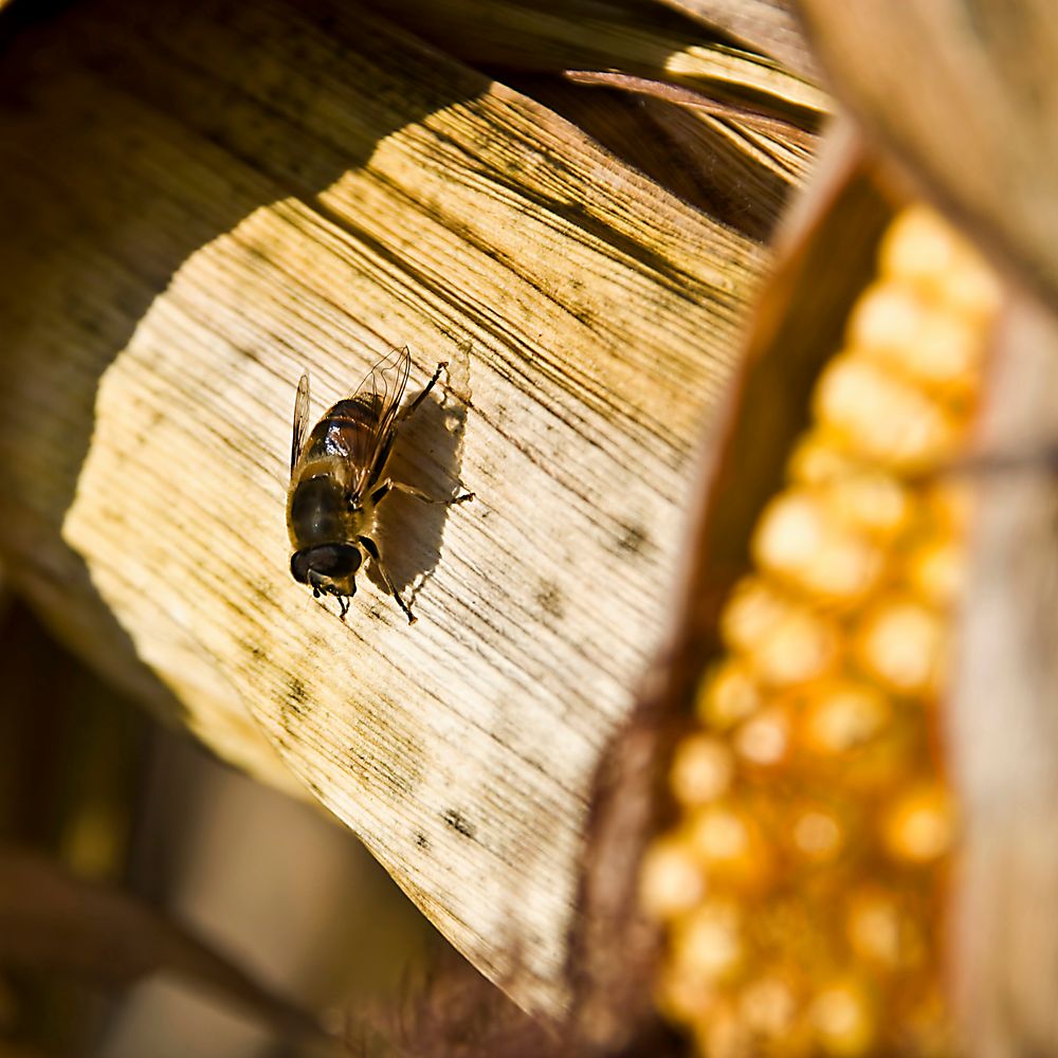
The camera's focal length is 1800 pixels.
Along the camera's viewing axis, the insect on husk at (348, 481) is 11 centimeters out.
